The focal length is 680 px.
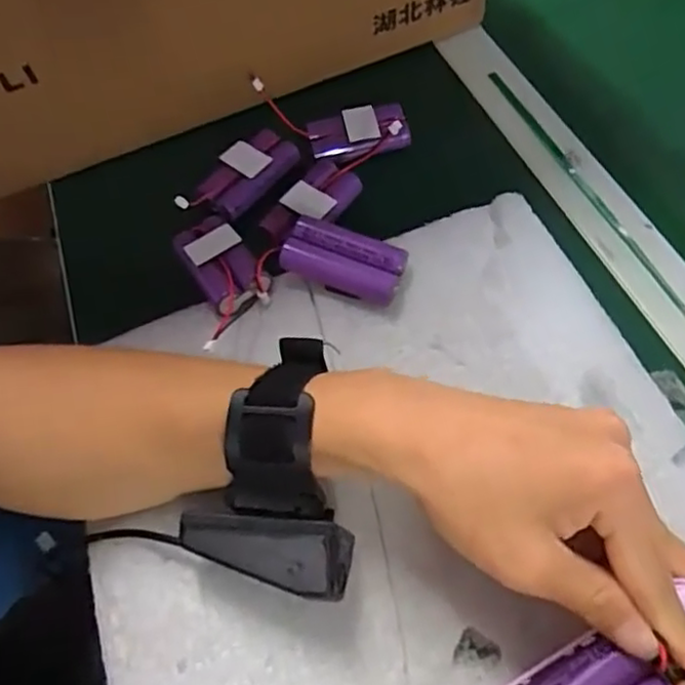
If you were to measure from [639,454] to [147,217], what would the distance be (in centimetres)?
31.6

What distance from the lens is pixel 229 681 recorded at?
0.296 metres

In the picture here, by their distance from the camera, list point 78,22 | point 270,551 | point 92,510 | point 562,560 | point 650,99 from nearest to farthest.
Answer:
point 562,560 < point 270,551 < point 92,510 < point 78,22 < point 650,99

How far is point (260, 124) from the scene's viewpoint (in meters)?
0.443

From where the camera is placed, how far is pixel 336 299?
37.6 centimetres

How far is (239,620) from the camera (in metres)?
0.307

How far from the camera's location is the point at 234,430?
28.3cm

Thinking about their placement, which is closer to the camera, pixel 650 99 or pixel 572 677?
pixel 572 677

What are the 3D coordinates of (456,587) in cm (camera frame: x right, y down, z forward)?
(5.0, 10.4, 30.8)

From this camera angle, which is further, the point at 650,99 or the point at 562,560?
the point at 650,99

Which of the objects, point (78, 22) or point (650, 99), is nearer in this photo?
point (78, 22)

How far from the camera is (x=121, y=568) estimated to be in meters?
0.323

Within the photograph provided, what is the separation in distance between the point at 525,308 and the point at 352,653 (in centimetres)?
19.0

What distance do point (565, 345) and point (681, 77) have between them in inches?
16.71

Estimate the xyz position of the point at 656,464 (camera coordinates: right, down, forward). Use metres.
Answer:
(0.146, 0.055, 0.324)

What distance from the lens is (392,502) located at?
320 mm

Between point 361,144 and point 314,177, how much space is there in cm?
4.2

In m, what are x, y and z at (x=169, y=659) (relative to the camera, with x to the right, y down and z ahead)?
(-0.072, 0.130, 0.301)

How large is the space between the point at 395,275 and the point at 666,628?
19.9 centimetres

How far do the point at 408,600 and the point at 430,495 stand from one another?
0.072 metres

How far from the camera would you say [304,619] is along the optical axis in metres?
0.307

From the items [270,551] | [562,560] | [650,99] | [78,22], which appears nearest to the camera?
[562,560]

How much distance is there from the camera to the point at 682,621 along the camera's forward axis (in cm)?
25.2
